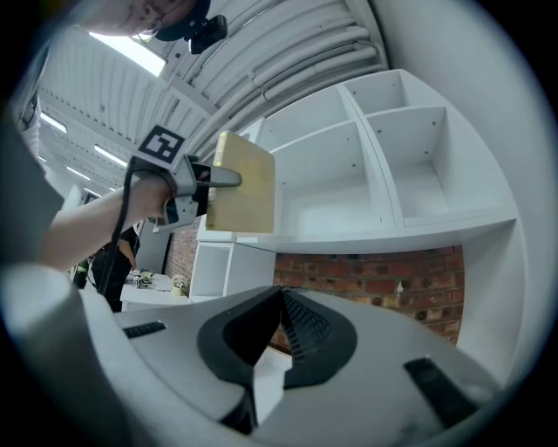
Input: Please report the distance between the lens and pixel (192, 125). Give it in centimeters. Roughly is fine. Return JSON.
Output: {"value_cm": 146}
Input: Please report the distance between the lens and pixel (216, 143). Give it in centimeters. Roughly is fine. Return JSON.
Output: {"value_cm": 141}
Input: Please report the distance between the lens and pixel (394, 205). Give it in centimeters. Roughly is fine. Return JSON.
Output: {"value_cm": 18}
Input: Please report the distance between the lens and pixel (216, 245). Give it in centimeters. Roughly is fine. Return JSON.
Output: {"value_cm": 44}
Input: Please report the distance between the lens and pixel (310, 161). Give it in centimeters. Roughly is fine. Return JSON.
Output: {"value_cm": 45}
